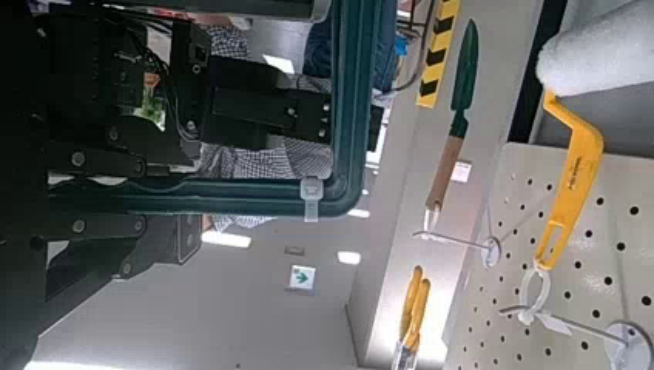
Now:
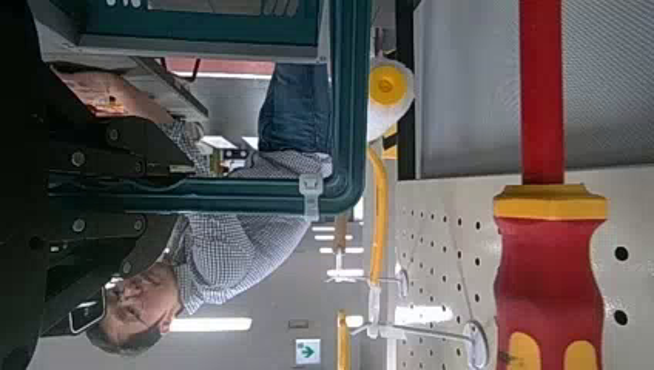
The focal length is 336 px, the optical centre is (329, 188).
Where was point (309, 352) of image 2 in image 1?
[303, 278]
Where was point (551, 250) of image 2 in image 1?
out of view
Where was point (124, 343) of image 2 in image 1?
hidden
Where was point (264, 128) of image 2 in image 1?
[315, 49]
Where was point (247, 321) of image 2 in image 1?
[247, 240]
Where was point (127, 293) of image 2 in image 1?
hidden
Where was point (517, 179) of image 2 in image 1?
out of view
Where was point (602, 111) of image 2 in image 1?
out of view
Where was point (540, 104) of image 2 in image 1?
moved
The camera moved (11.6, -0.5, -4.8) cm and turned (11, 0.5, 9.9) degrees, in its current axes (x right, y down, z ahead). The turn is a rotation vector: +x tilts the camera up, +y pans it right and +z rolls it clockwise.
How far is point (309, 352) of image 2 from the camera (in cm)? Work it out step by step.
Match in image 1: (303, 278)
Lens distortion: small
With the camera's turn undone = (303, 278) rotated by (-11, -0.5, -9.9) degrees = (321, 355)
Disparity in x = 321 − 309 = 12 px
Pixels from centre = 321 − 329 = -8 px
Depth = (focal length × move right − pixels from centre × move ahead) / disparity = (336 × 11.6 − (-8) × (-4.8)) / 12 = (3897.6 − 38.4) / 12 = 3859.2 / 12 = 321.6 cm
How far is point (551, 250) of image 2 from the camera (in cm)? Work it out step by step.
Match in image 1: out of view, so can't triangulate
Estimated depth ≈ 7.7 cm
